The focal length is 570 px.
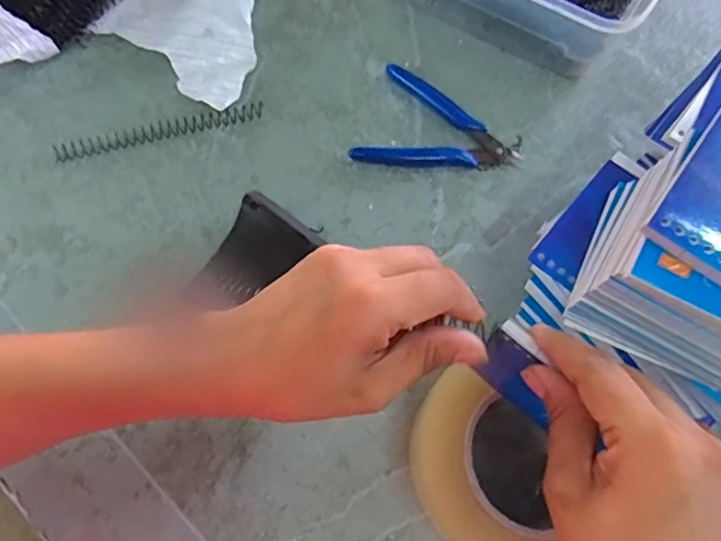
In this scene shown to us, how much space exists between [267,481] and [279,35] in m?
0.345

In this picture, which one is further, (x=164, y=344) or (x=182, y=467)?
(x=182, y=467)

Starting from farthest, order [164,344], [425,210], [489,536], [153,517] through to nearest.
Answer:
[425,210] > [153,517] > [489,536] > [164,344]

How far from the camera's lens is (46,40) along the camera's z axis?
0.435 meters

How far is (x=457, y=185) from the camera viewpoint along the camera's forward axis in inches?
16.69

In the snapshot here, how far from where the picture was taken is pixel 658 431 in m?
0.192

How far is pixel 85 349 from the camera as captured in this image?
253 mm

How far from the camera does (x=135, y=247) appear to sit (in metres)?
0.406

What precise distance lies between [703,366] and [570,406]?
82 millimetres

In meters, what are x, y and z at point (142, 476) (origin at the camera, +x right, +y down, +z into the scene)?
(-0.133, 0.125, 0.348)

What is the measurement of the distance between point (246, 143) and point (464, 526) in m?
0.302

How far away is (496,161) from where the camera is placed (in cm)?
43.0

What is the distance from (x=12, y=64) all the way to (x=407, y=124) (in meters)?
0.314

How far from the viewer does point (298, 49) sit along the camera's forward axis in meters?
0.469

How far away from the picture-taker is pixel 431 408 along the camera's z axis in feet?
1.051

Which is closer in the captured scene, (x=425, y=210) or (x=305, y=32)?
(x=425, y=210)

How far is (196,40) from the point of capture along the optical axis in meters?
0.459

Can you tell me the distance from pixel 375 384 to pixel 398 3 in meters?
0.374

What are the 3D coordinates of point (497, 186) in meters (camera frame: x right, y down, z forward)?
(0.102, -0.062, 0.425)

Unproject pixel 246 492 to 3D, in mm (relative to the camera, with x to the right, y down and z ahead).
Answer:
(-69, 134, 346)

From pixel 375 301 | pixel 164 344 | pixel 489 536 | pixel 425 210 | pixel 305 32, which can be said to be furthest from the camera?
pixel 305 32

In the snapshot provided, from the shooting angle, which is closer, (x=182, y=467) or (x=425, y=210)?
(x=182, y=467)

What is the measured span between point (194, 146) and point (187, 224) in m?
0.064
